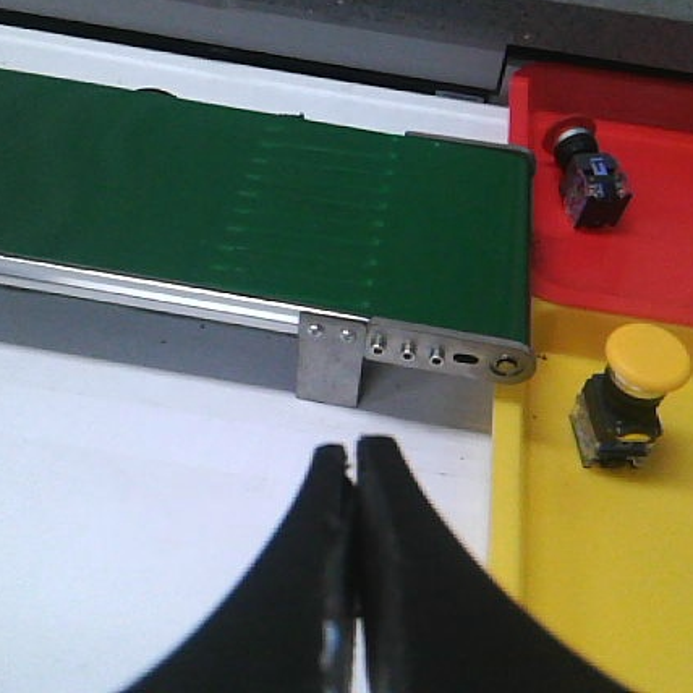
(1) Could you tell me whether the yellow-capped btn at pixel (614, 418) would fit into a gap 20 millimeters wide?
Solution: No
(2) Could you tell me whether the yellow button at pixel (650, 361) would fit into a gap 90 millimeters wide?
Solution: Yes
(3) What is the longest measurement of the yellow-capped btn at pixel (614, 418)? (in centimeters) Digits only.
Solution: 7.4
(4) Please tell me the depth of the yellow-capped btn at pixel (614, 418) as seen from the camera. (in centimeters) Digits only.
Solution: 38.0
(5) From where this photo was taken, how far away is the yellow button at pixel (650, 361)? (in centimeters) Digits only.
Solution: 35.8
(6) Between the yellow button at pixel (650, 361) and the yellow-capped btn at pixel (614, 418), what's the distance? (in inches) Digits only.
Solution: 1.5
